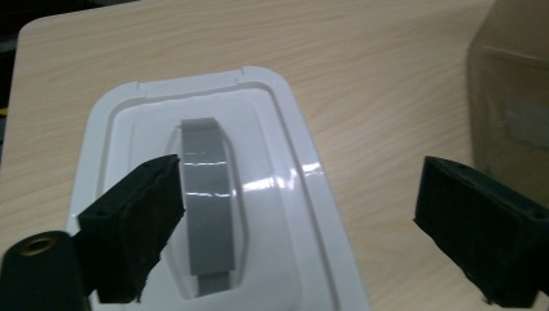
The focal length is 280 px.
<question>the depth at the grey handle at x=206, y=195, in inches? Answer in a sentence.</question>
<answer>From the viewpoint of this photo, the grey handle at x=206, y=195 is 5.9 in away.</answer>
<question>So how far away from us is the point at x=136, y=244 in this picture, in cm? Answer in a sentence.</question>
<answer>From the lens, the point at x=136, y=244 is about 6.7 cm away.</answer>
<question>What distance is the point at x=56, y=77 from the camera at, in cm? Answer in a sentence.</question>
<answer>Seen from the camera, the point at x=56, y=77 lies at a depth of 26.1 cm.</answer>
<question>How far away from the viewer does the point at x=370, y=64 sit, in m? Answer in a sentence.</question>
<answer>The point at x=370, y=64 sits 0.283 m from the camera.</answer>
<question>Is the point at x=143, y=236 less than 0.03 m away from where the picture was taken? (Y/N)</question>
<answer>N</answer>
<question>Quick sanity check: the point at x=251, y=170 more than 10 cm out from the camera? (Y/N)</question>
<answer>Y</answer>
